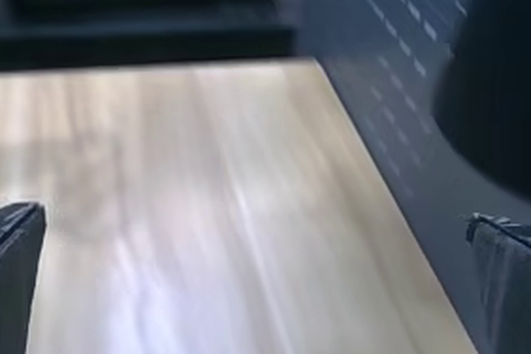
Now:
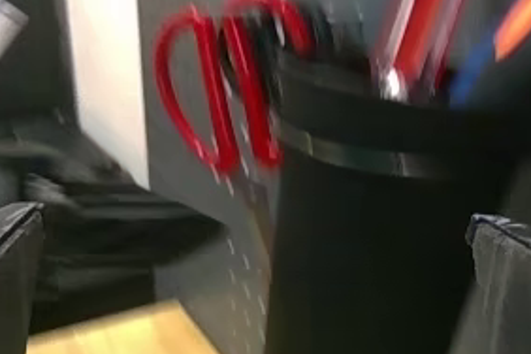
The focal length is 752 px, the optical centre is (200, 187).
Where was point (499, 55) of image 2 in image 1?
out of view
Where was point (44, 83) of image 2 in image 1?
out of view
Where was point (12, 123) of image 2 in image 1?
out of view
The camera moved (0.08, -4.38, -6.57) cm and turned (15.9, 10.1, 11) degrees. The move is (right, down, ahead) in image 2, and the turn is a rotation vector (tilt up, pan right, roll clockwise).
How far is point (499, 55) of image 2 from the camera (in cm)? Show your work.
In image 1: out of view, so can't triangulate
Estimated depth ≈ 20.8 cm
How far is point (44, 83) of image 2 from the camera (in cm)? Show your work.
In image 1: out of view, so can't triangulate
Estimated depth ≈ 162.2 cm
